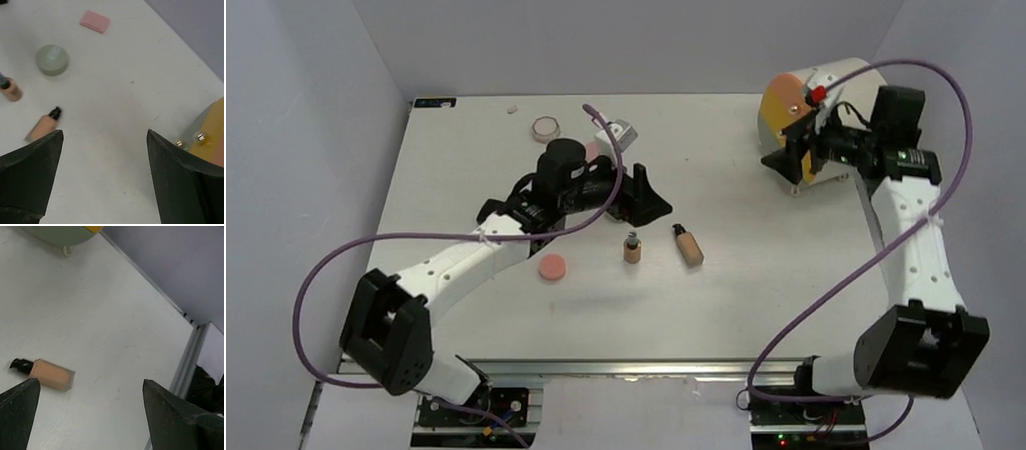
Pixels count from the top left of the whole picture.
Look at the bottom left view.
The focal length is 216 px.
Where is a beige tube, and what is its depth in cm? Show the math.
Position in the image: (51, 376)
Edge pixels: (12, 361), (72, 383)
Size in the image = √((72 - 12)² + (383 - 361)²) = 64 px
Actual size ≈ 10.0 cm
Depth = focal length · actual size / size in the image = 216 · 10.0 / 64 = 33.8 cm
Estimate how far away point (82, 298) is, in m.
0.460
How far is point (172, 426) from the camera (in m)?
0.090
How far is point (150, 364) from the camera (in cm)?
49.3
